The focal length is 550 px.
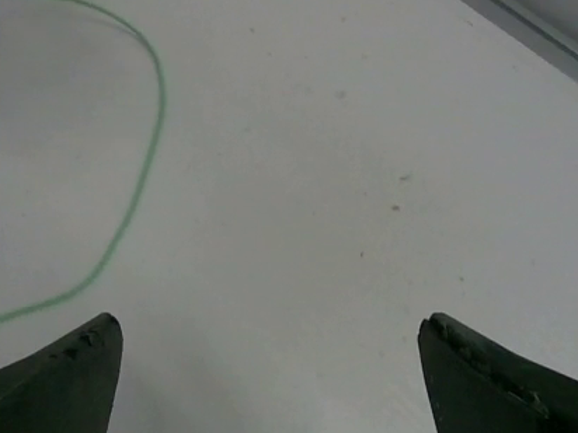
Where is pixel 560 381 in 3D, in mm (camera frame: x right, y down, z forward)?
(47, 29, 94)

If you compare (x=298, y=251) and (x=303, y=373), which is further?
(x=298, y=251)

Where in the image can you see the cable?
(114,244)

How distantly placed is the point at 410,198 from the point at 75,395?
0.331 m

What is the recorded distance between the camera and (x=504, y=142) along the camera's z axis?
436 mm

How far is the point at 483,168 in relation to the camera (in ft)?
1.391

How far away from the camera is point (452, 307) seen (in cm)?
37.3

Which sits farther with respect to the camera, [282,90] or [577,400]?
[282,90]

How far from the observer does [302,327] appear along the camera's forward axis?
1.185 feet

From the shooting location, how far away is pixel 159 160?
0.411m

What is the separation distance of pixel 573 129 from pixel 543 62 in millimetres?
70

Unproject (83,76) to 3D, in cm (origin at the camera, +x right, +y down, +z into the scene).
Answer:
(-16.7, -11.3, 44.1)

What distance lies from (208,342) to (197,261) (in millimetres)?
58

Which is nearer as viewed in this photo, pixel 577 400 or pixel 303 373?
pixel 577 400

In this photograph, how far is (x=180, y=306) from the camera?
14.26 inches

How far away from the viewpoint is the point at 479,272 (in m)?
0.386

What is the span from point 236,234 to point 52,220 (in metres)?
0.131

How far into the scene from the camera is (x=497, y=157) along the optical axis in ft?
1.409
